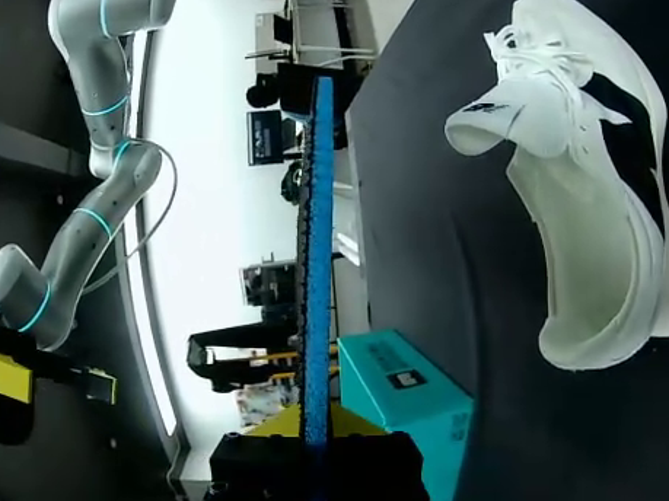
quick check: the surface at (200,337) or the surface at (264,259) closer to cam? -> The surface at (200,337) is closer to the camera.
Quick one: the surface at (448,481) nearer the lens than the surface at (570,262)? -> No
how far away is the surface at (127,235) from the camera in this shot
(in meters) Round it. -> Approximately 2.5 meters.
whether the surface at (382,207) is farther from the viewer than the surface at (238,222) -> No
